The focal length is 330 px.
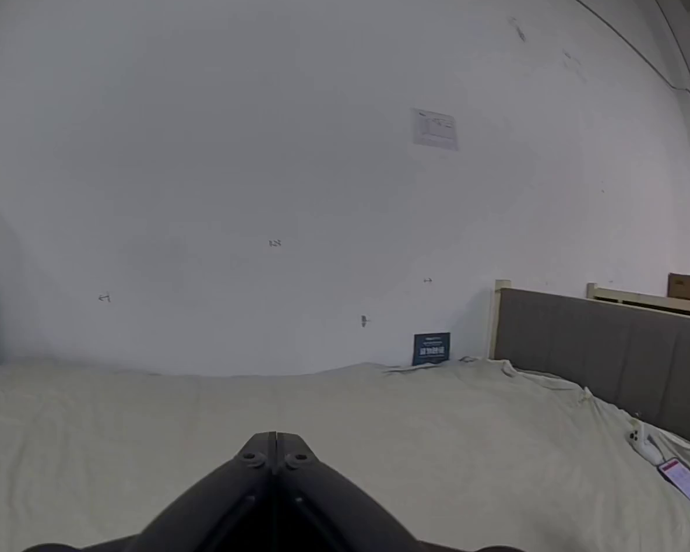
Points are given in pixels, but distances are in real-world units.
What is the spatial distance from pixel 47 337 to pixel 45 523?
98.0 centimetres

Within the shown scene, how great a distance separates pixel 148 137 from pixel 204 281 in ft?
1.916

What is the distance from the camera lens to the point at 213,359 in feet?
3.579

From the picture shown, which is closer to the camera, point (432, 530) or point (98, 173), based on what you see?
point (432, 530)

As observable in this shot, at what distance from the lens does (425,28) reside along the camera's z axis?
4.222 ft

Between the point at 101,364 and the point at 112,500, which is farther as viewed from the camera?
the point at 101,364

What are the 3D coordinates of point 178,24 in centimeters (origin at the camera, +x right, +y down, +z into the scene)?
(-60.9, -104.6, 97.3)

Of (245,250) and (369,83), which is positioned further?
(369,83)

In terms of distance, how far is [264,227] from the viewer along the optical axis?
3.705 ft

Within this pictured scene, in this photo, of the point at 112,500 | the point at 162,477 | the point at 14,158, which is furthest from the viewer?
the point at 14,158

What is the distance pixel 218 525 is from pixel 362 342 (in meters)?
1.215

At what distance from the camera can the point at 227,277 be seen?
1.099 metres

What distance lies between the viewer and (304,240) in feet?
3.848

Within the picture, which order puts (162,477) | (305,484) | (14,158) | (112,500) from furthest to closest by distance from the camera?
(14,158), (162,477), (112,500), (305,484)

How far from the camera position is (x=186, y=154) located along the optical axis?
103.4 centimetres

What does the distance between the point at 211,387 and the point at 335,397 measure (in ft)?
1.241

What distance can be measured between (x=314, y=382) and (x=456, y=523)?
2.245ft

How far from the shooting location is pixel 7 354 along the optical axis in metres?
0.834

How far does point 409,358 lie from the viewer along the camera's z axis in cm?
131.2

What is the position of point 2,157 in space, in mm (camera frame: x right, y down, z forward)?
(-1370, -535, 788)

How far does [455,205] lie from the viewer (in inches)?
53.06

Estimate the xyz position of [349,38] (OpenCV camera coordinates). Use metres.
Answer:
(0.069, -1.006, 1.183)

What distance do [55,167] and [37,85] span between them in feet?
1.436
